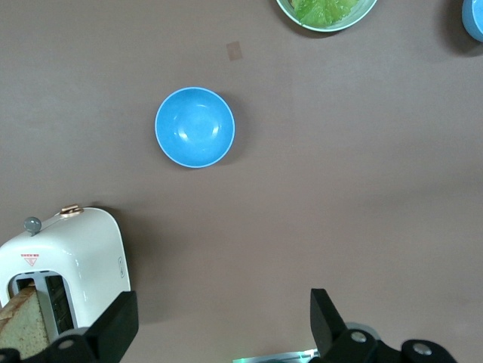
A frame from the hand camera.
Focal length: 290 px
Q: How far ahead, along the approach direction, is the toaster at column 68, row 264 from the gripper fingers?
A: 25.4 cm.
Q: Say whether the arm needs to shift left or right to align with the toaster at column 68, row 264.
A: Left.
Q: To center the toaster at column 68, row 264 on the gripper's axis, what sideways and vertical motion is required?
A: 24.7 cm to the left, then 7.6 cm down.
